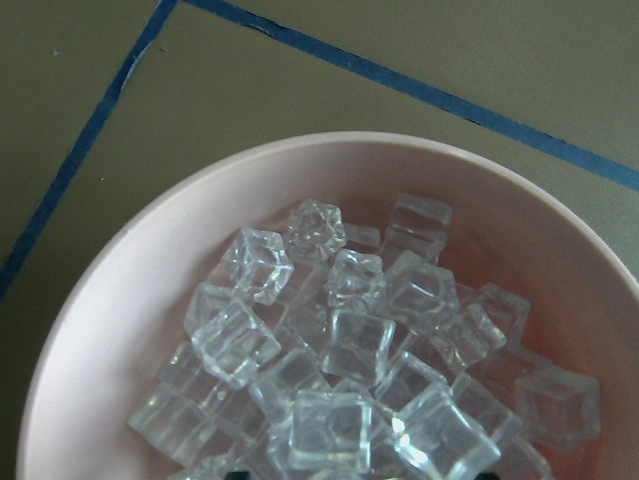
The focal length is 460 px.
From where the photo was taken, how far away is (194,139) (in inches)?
10.21

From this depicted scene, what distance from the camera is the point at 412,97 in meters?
0.257

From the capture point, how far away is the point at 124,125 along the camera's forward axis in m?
0.262

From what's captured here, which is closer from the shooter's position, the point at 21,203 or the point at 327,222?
the point at 327,222

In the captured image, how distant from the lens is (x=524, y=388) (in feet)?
0.568

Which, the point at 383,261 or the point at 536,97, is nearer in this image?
the point at 383,261

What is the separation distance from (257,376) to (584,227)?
0.406 feet

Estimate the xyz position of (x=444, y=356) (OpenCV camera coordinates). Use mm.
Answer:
(47, 45, 175)

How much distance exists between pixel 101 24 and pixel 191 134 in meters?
0.091

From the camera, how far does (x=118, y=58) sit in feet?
0.884

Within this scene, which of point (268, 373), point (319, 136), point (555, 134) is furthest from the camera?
point (555, 134)

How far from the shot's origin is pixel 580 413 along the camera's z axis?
6.62 inches

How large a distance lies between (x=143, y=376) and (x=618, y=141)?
264 millimetres

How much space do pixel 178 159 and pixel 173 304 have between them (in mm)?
99

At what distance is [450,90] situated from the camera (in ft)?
0.844

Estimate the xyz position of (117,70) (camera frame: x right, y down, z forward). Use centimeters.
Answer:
(-11.8, -9.8, 26.8)

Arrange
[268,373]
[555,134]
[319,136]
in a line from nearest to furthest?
[319,136], [268,373], [555,134]

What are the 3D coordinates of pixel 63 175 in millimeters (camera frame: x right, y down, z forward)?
(-145, -35, 259)

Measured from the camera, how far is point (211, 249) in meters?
0.189

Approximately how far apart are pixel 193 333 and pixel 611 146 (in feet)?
0.769

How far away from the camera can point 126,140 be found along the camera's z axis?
26.1 centimetres

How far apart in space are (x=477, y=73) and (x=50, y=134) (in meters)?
0.245

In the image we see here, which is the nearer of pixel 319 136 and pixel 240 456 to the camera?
pixel 319 136
